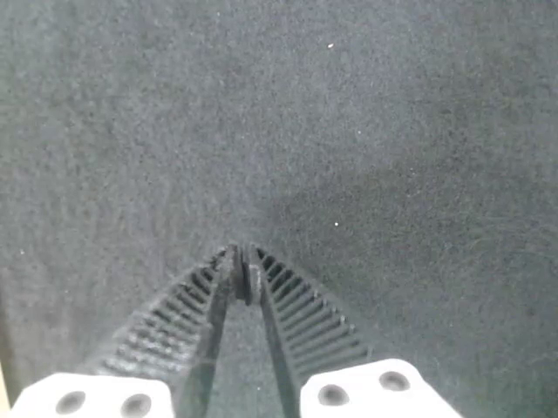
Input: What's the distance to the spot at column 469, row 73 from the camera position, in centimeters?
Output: Depth: 13.7 cm.
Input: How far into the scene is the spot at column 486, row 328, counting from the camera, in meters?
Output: 0.140 m.
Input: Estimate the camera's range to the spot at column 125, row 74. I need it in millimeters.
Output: It's about 145 mm away.
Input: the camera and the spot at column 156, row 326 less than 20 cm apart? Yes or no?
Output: yes
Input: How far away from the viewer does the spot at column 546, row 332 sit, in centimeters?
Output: That's 13.9 cm.
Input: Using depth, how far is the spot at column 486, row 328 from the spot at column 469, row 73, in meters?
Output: Straight line: 0.089 m.
